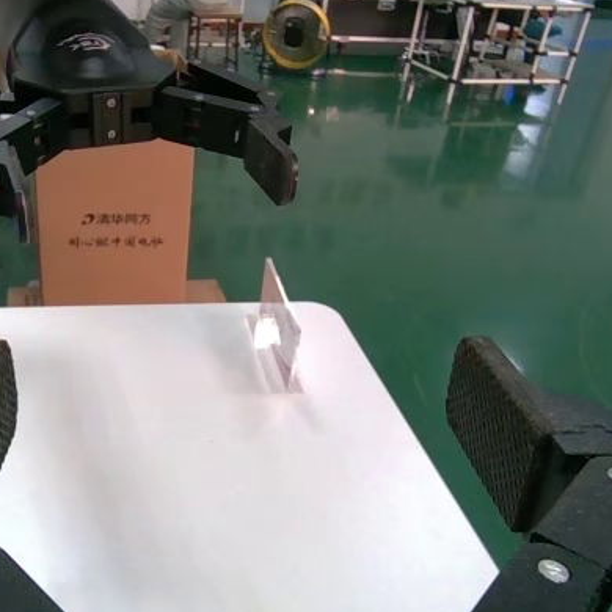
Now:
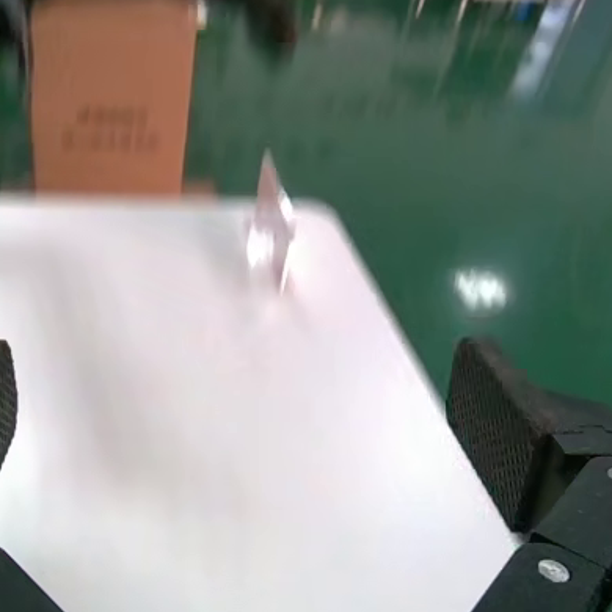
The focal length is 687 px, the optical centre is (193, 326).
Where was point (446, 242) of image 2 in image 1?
[450, 323]
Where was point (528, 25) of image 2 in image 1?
[514, 111]
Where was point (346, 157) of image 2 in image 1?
[346, 243]
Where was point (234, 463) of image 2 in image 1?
[246, 575]
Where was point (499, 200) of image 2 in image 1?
[501, 279]
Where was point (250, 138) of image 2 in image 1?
[251, 230]
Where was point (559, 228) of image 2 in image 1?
[563, 304]
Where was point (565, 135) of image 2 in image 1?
[560, 213]
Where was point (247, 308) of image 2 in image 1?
[253, 409]
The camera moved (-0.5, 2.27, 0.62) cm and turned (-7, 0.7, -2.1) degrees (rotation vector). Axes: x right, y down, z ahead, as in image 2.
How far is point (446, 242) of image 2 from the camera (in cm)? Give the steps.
Same point in image 1: (450, 323)
Lens distortion: small
Corrected for the turn = (450, 323) rotated by (7, -0.7, 2.1) degrees = (444, 248)
Parallax in y = 248 - 242 = 6 px, too small to triangulate
Estimated depth ≈ 243.0 cm
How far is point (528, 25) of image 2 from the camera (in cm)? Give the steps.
Same point in image 1: (514, 111)
Lens distortion: small
Corrected for the turn = (514, 111) rotated by (7, -0.7, 2.1) degrees = (528, 29)
Parallax in y = 29 - 25 = 4 px, too small to triangulate
Estimated depth ≈ 417.5 cm
